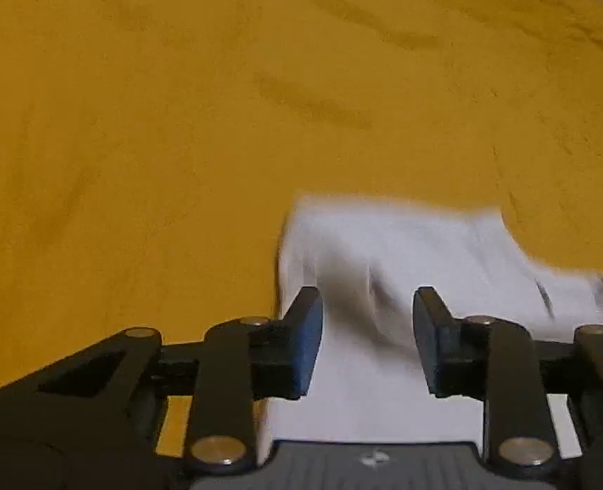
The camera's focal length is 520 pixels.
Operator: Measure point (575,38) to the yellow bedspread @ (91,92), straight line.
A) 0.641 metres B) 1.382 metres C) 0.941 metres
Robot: B
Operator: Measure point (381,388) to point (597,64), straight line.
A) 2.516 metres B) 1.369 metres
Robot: B
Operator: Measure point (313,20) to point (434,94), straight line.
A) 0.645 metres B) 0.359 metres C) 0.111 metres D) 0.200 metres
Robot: D
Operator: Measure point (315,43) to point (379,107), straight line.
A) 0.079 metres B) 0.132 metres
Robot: B
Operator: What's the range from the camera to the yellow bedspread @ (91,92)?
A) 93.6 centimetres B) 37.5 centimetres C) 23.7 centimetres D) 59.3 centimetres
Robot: B
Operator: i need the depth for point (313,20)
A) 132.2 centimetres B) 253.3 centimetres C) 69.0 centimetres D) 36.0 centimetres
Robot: C
